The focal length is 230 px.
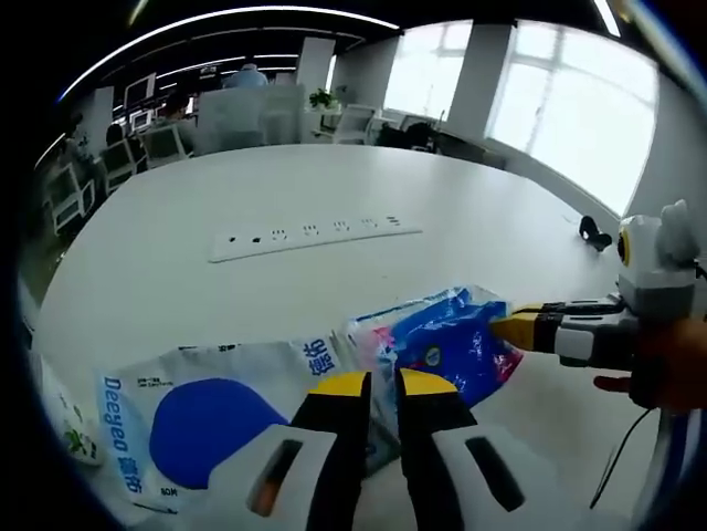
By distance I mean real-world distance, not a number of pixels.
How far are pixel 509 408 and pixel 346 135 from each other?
2419mm

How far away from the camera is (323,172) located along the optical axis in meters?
0.476

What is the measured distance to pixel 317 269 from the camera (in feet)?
0.790

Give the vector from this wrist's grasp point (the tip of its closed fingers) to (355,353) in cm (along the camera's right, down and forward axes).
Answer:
(-1.1, 0.4, 2.8)

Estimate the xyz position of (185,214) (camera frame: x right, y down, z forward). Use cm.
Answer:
(-30.9, -9.6, 27.8)

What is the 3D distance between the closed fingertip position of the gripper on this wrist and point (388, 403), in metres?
0.029

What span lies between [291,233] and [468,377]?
0.251m

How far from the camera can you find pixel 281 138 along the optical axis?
2.443 ft

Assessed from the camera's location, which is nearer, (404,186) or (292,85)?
(404,186)

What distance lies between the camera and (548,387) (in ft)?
0.551

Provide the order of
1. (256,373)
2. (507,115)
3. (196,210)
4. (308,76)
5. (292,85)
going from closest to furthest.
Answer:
(256,373) → (196,210) → (292,85) → (507,115) → (308,76)

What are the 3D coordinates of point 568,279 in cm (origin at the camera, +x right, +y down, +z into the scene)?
(37.5, 1.2, 34.2)

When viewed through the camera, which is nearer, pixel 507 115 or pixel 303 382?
pixel 303 382

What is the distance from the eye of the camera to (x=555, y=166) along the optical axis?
157.6 centimetres

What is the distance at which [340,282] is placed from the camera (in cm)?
23.2

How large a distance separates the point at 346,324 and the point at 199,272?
0.561 feet

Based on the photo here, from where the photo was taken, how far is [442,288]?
253 mm

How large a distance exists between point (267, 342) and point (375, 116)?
2.565 m

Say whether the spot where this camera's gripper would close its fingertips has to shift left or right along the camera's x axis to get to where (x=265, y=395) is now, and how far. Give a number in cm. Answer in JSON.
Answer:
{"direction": "left", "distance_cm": 6.7}

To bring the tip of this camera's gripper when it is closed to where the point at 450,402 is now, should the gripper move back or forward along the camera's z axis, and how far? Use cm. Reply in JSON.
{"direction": "back", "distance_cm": 4.4}

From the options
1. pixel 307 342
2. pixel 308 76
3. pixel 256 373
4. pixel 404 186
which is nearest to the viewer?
pixel 256 373

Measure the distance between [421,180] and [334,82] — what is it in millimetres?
5656

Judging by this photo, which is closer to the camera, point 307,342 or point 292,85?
point 307,342

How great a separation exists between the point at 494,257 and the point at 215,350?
367 mm

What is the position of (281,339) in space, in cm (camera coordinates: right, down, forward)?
(-7.5, 5.2, 17.2)

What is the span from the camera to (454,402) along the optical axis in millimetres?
80

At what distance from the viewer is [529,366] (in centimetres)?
18.7
